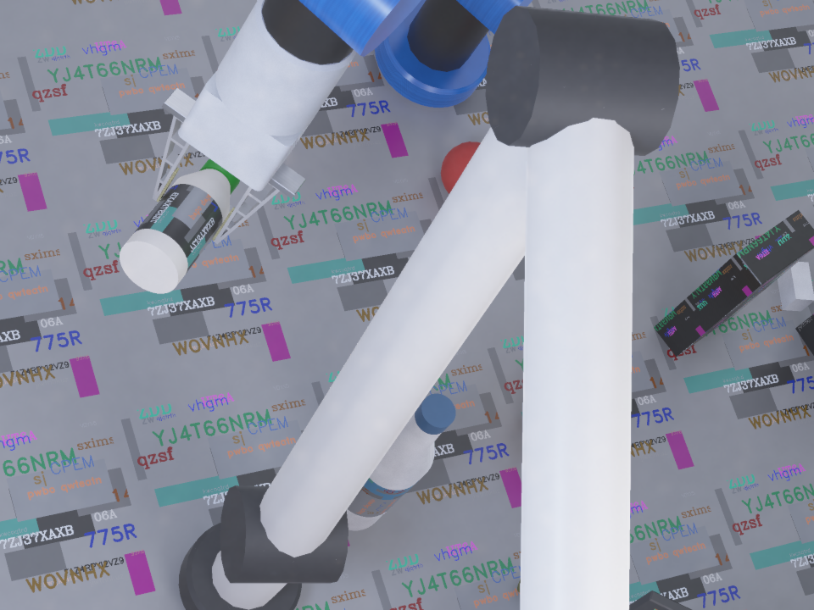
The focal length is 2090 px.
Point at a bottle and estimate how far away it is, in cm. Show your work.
Position in the image: (178, 229)
Edges: (155, 207), (206, 246)
Apparent span = sqrt((206 - 155)**2 + (246 - 207)**2) = 64 px
Actual span ~ 4.7 cm
Distance from the camera = focal length * actual span / apparent span = 2090 * 4.7 / 64 = 153.5 cm
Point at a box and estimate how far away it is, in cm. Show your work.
Position in the image: (737, 283)
Edges: (722, 265), (751, 300)
Apparent span = sqrt((751 - 722)**2 + (300 - 265)**2) = 45 px
Actual span ~ 4.2 cm
Distance from the camera = focal length * actual span / apparent span = 2090 * 4.2 / 45 = 195.1 cm
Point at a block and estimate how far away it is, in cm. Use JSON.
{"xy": [796, 287], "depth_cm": 214.5}
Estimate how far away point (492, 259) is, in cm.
130.6
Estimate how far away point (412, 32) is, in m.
2.086
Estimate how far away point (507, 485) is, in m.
1.974
